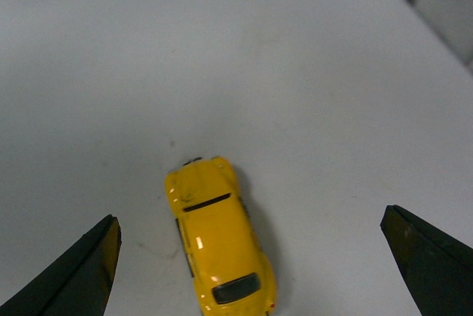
gripper approach distance the car = 4.3 cm.
